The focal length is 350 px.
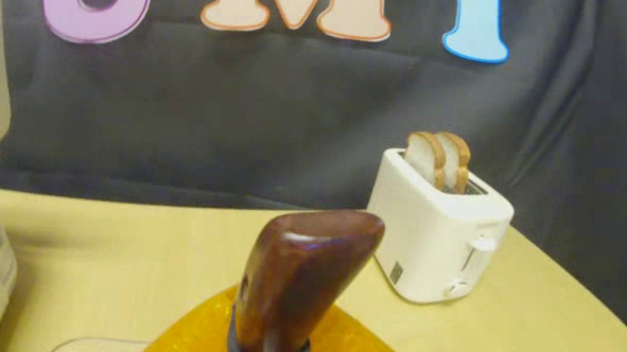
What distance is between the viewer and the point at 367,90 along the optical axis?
0.63 metres

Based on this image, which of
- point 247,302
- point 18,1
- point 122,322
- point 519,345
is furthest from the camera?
point 18,1

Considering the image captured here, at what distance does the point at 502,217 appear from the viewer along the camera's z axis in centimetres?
36.6

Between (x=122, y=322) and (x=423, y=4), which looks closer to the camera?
(x=122, y=322)

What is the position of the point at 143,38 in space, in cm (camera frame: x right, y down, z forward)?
(-29.8, -27.6, 50.0)

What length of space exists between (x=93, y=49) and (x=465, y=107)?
765mm

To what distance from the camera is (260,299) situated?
8.1cm

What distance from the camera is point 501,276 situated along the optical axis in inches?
19.25

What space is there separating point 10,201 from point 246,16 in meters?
0.58

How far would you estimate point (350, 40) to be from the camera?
1.893 ft

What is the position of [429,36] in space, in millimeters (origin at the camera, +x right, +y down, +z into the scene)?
(241, -308, 598)

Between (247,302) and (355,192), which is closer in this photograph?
(247,302)

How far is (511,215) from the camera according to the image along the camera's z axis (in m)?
0.37

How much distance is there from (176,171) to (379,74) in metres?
0.45

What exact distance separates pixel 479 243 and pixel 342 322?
319 mm

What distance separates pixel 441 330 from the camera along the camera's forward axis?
37.4 cm

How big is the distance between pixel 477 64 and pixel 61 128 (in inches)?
35.05

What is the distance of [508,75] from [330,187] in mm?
508

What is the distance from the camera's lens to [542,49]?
0.64 meters

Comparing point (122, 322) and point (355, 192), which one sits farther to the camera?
point (355, 192)

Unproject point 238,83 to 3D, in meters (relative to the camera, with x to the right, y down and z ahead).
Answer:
(-0.133, -0.189, 0.575)

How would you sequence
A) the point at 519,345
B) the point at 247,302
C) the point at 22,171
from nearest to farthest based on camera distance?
the point at 247,302 → the point at 519,345 → the point at 22,171

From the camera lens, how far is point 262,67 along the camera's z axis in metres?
0.57
